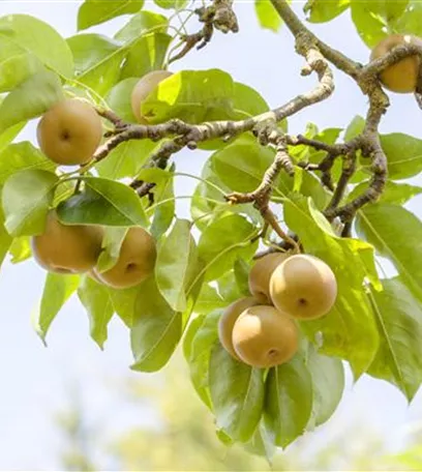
[request] What distance separates the ripe pear seen at (66,246) from the camera, in m?
[reply] 1.41
[request] What distance separates the green leaf seen at (351,294) from the camera, in m?
[reply] 1.47
[request] What distance separates the spot at pixel (20,28) from the camera, in m?
[reply] 1.54
[request] What distance separates the spot at pixel (325,301) from the camera, in m?
[reply] 1.41
[request] What distance separates the spot at pixel (11,207) from the camera, in m?
[reply] 1.36
[request] What distance separates the spot at pixel (291,209) from the camera, in m?
[reply] 1.49
[request] Kindly provide the distance between the green leaf seen at (351,294) and the ripe pear seen at (66,246). In m, please.
[reply] 0.29
[request] How far are the spot at pixel (291,209) and the spot at pixel (20,28) from each other, in m?
[reply] 0.34
